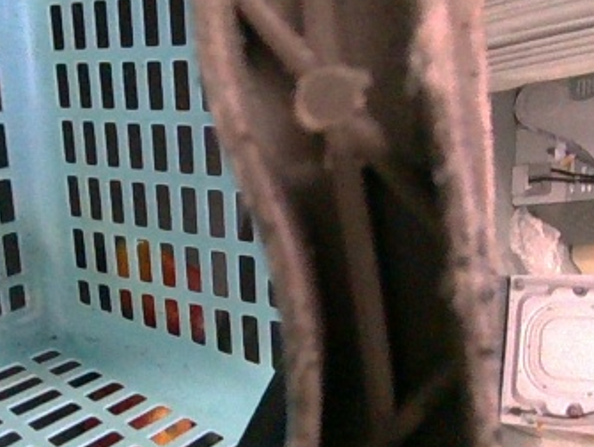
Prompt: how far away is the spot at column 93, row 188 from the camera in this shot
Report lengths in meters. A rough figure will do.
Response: It's about 0.33m away.

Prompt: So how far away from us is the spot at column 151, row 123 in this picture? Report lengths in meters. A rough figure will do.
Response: About 0.30m from the camera.

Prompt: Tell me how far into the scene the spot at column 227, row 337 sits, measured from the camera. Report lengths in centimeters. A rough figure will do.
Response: The camera is 30cm from the spot at column 227, row 337.

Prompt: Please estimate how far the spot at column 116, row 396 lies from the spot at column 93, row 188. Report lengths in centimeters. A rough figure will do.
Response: approx 9cm

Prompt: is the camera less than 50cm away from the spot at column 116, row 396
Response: Yes

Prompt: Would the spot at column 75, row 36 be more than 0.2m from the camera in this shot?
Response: Yes

